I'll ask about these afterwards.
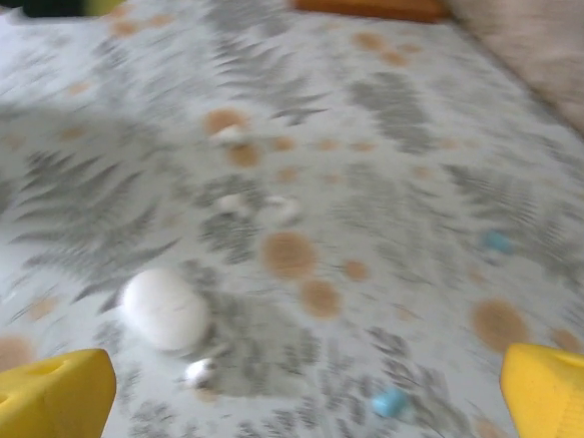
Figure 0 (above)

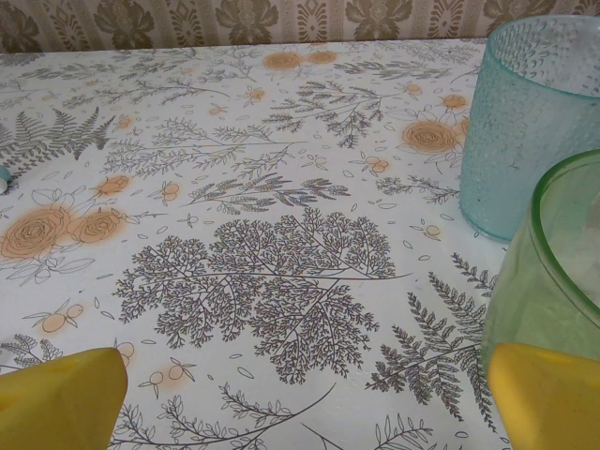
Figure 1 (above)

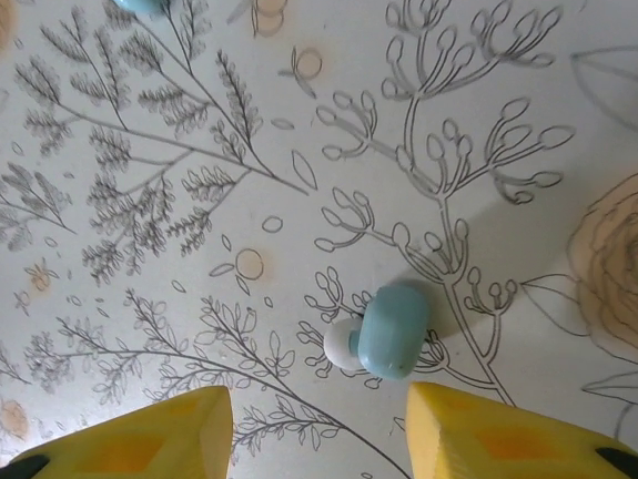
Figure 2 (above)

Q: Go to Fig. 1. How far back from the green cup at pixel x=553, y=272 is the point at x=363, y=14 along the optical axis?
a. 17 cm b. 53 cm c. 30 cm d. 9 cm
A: c
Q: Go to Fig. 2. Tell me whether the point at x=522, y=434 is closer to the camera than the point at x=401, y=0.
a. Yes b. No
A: a
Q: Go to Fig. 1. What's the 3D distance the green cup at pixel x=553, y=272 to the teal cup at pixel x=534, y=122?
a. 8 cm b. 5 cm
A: a
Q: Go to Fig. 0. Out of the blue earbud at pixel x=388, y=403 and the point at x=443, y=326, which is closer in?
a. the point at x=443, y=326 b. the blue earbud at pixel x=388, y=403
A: b
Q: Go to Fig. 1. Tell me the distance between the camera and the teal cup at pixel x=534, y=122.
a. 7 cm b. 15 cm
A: b
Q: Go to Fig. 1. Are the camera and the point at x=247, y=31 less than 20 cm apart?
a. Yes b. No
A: b
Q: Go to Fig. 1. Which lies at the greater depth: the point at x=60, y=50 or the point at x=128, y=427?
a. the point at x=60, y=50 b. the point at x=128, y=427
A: a
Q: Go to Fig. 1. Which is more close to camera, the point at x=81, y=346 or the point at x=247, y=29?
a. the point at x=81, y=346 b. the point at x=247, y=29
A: a
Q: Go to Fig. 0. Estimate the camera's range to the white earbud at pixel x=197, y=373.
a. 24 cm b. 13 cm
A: a
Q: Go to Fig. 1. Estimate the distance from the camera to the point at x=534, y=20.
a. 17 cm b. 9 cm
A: a
